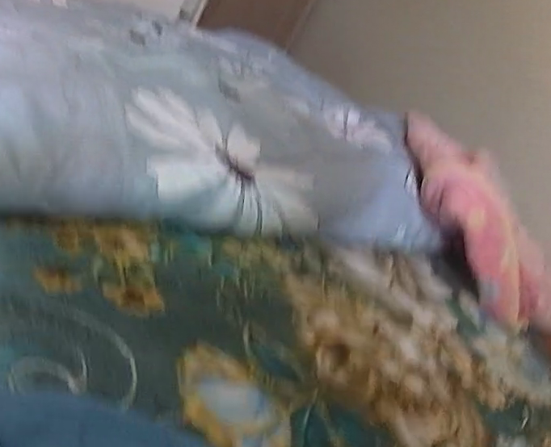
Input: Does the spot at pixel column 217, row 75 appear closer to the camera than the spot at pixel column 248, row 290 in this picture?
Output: no
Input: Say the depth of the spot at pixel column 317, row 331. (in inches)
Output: around 15.9 in
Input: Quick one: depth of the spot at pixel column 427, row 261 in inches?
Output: around 27.8 in
